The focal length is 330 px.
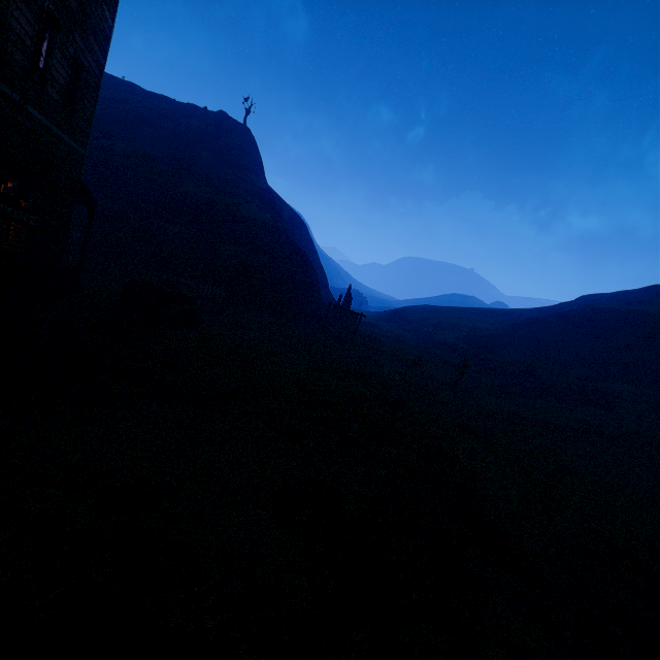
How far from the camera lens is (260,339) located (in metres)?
15.0

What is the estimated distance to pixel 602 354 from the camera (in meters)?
29.4

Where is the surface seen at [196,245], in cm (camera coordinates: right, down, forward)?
(-899, -566, 2222)

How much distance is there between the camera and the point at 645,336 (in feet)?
91.9

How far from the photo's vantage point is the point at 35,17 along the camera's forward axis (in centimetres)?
677

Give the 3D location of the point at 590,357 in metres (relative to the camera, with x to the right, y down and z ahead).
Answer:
(23.72, 2.49, 30.06)

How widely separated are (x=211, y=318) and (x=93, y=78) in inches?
377

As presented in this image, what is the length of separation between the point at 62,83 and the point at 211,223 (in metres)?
18.2

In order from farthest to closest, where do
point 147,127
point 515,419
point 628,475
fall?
point 147,127 → point 515,419 → point 628,475

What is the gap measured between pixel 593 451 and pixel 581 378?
15.8m

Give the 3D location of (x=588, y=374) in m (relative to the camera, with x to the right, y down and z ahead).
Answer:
(20.29, 3.52, 25.92)

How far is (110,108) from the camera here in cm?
3616

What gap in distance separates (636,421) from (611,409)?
2.27 metres

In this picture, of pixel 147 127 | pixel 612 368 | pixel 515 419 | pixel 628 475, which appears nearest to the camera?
pixel 628 475

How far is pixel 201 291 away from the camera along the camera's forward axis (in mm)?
20859

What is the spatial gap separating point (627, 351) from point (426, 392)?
24087 millimetres

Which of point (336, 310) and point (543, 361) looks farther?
point (543, 361)

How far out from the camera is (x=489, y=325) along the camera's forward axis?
48312mm

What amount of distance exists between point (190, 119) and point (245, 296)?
34478 mm

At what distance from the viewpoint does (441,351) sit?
115ft

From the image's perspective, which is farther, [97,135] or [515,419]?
[97,135]

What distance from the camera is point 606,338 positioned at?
30.2 metres

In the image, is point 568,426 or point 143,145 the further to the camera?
point 143,145
